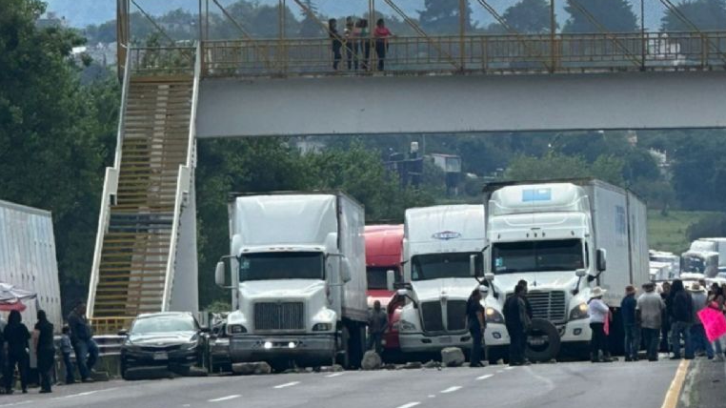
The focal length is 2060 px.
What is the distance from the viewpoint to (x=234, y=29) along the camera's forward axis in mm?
59692

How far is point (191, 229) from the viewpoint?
57229mm

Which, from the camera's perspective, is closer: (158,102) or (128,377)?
(128,377)

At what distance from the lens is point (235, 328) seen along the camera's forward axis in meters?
42.2

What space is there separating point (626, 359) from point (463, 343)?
3984 millimetres

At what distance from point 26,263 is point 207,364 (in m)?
4.59

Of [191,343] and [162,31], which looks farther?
[162,31]

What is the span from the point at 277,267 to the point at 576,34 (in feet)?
50.4

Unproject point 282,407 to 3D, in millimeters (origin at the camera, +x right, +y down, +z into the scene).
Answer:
(-1071, 2707, 27399)

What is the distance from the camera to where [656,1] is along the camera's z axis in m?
57.8

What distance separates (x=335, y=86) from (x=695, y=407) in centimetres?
3158

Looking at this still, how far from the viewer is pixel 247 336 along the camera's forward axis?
42.1 meters

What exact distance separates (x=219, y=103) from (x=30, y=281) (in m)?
12.5

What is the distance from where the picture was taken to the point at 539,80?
55308mm

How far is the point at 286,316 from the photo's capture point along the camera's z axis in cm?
4211

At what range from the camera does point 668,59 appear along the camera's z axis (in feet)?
182

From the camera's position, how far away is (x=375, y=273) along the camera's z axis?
5290cm

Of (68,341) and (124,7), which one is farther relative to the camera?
(124,7)

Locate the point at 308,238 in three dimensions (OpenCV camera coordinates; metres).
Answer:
(-1.13, 0.72, 42.42)

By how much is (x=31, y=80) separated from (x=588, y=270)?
86.8 ft

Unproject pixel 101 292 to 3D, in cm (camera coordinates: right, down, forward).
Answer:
(-684, 231, 5390)
